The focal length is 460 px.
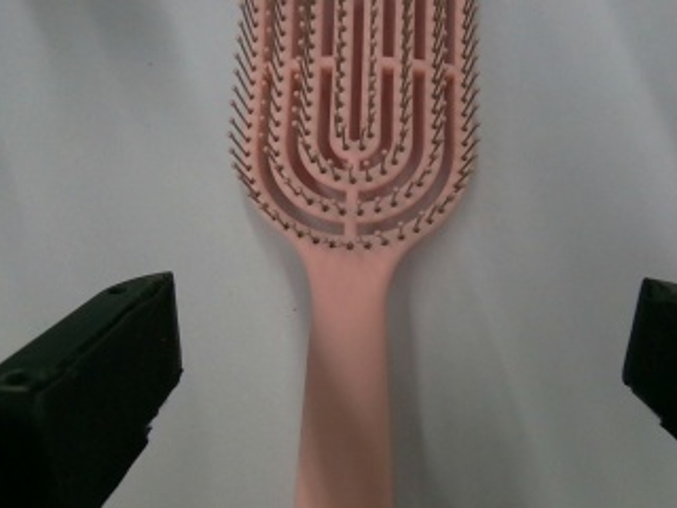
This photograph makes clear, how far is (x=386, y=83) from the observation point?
14.1cm

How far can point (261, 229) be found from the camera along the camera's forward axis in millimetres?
149

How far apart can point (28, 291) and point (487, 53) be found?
169 millimetres

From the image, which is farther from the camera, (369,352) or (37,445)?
(369,352)

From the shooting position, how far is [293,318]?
0.146 meters

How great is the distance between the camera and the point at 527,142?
0.479ft

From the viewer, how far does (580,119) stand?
14.5 cm

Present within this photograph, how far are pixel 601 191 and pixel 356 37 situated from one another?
0.091 m

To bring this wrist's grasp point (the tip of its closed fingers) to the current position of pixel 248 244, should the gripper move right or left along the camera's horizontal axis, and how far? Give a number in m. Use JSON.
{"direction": "left", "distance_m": 0.042}

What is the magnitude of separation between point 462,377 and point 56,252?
0.137 meters

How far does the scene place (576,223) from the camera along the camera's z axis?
0.143m

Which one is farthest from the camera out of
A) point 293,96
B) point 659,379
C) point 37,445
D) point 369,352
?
point 293,96

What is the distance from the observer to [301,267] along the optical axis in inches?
5.81

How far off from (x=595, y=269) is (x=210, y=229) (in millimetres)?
123

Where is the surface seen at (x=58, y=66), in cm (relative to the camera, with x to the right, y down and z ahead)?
(-9.5, -6.4, 15.9)

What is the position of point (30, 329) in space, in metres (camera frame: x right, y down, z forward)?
(-0.100, 0.024, 0.152)

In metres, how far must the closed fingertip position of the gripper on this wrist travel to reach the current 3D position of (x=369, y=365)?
0.025

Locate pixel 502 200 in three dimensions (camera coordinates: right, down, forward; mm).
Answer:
(52, -17, 145)

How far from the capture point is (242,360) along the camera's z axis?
0.146m

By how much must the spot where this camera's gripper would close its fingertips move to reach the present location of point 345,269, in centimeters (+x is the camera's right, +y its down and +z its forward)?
(-1.1, -0.2, 1.4)

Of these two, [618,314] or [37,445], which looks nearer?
[37,445]

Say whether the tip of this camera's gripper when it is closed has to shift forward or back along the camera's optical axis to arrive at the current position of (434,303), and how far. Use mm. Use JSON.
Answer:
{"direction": "forward", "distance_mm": 32}

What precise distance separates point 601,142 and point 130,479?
0.602ft

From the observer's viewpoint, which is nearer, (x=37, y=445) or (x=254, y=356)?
(x=37, y=445)

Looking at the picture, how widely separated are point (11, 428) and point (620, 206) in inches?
6.25

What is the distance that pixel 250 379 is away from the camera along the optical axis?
14.6 centimetres

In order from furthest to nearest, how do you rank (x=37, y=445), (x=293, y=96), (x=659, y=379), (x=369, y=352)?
(x=293, y=96) > (x=369, y=352) > (x=659, y=379) > (x=37, y=445)
